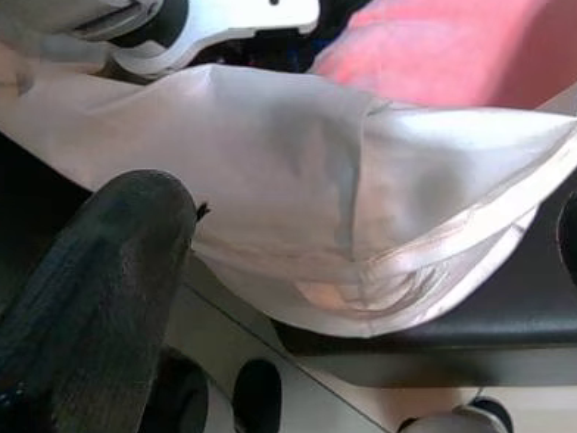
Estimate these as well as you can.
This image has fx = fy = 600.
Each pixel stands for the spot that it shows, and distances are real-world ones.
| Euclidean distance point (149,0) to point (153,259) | 209mm |
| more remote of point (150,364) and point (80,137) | point (80,137) |
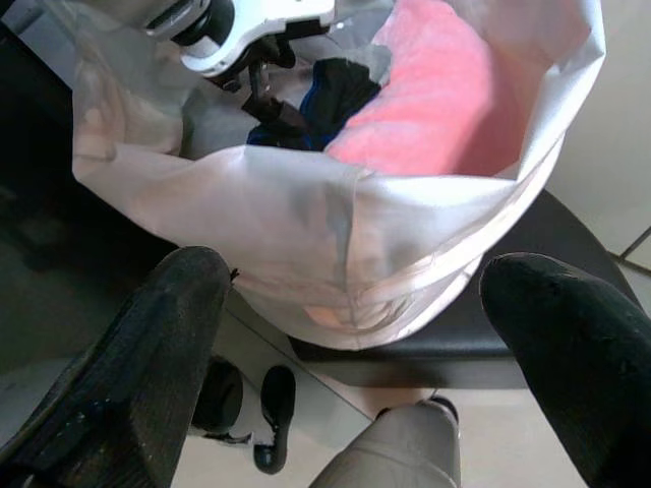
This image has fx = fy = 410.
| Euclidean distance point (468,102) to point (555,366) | 341mm |
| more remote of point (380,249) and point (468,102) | point (468,102) |
